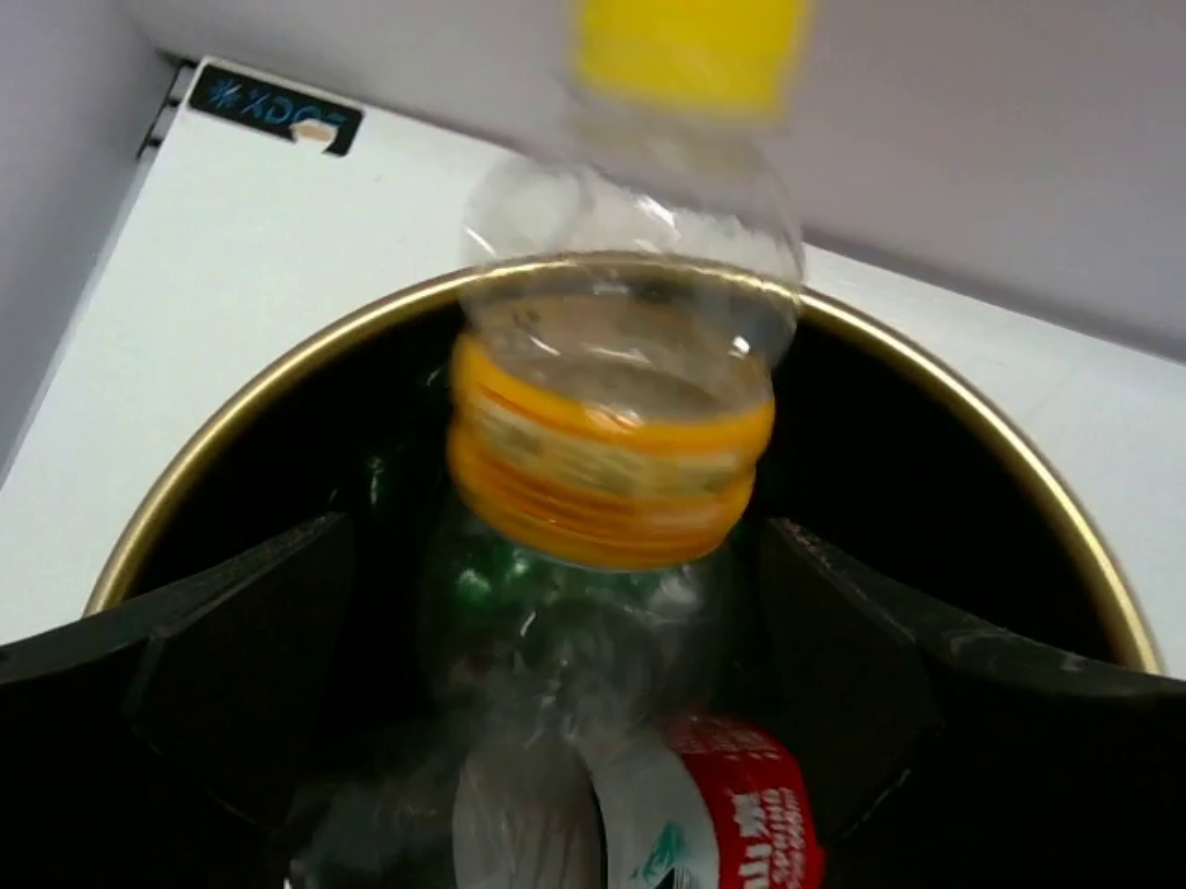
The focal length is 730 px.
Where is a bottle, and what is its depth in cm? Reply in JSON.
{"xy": [616, 397], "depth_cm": 14.3}
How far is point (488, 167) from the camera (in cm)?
44.5
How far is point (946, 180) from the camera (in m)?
0.344
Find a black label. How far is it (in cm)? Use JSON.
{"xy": [319, 125], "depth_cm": 45.2}
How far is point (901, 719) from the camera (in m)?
0.081
